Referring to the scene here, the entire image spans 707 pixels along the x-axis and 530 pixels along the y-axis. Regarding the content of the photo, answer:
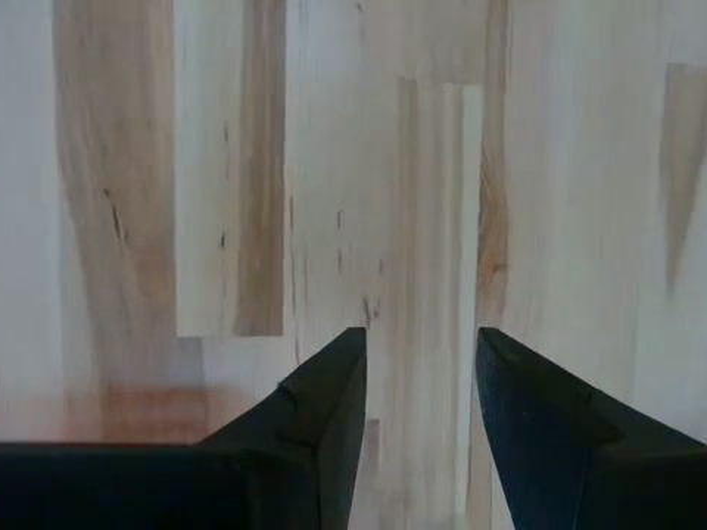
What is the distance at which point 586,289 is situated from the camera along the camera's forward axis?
0.23 m

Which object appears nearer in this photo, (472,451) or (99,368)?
(99,368)

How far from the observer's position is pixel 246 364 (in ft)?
0.69

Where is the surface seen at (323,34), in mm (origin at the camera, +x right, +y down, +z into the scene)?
(-13, -98, 204)

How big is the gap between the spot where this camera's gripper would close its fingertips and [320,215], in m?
0.11

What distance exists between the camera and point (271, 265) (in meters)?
0.21

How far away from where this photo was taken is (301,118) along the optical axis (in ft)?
0.68

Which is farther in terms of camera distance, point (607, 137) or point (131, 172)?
point (607, 137)

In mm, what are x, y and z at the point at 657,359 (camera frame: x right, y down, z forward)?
(159, 50, 237)

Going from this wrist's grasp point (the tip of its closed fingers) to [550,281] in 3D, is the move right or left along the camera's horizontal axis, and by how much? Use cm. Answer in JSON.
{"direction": "right", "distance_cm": 7.8}

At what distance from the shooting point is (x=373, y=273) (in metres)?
0.21

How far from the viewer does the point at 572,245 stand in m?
0.23

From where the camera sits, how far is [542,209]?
223 mm

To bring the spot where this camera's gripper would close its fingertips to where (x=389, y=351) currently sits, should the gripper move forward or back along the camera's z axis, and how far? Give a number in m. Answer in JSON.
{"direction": "forward", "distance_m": 0.110}

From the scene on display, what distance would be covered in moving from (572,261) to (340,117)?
13.0 cm

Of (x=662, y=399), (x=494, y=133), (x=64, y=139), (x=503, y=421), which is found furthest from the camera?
(x=662, y=399)

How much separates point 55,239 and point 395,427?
6.51 inches

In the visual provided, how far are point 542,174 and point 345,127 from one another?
9.6 cm

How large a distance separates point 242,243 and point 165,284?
1.41 inches

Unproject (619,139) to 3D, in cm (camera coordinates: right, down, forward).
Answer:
(13.0, -6.2, 22.4)

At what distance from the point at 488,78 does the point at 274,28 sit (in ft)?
0.32

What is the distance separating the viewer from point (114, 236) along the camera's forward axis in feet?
0.66

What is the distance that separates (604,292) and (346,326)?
130 mm

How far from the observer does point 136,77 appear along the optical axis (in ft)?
0.65

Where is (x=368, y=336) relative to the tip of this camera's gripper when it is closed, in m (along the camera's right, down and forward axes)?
(-0.010, 0.012, 0.109)

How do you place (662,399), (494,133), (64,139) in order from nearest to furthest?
(64,139) → (494,133) → (662,399)

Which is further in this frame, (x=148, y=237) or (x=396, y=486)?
(x=396, y=486)
